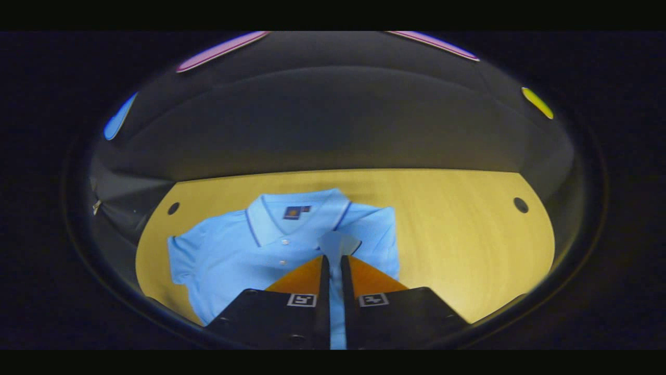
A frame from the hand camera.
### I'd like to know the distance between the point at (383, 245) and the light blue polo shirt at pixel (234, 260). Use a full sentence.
distance from the point at (383, 245) to the light blue polo shirt at pixel (234, 260) is roughly 24.0 centimetres

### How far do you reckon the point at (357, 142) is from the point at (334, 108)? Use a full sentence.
The actual distance between the point at (357, 142) and the point at (334, 108) is close to 8.5 centimetres.

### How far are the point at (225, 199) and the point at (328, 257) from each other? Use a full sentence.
Measured in 3D, the distance from the point at (225, 199) to the point at (328, 257) is 31.2 centimetres.

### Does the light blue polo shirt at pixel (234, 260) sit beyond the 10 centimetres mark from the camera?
yes

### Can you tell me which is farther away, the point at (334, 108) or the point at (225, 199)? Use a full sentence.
Of the point at (334, 108) and the point at (225, 199), the more remote from the camera is the point at (225, 199).

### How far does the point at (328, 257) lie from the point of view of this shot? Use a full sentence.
The point at (328, 257) lies at roughly 14.7 centimetres from the camera.

